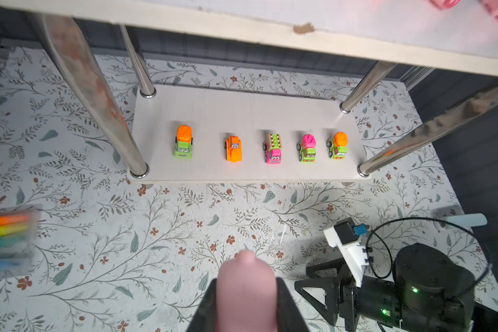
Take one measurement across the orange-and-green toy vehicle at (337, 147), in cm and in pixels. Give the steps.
True size ~ 5.2 cm
Edges: (337, 133), (337, 159)
Apparent size = 159 - 133 = 26 px
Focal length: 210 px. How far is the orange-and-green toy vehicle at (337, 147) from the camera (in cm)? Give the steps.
Depth = focal length * true size / apparent size = 210 * 5.2 / 26 = 42.0 cm
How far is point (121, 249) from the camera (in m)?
0.375
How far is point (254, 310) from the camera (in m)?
0.076
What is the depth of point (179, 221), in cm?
41.3
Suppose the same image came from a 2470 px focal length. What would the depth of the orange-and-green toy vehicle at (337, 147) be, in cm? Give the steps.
Depth = focal length * true size / apparent size = 2470 * 5.2 / 26 = 494.0 cm
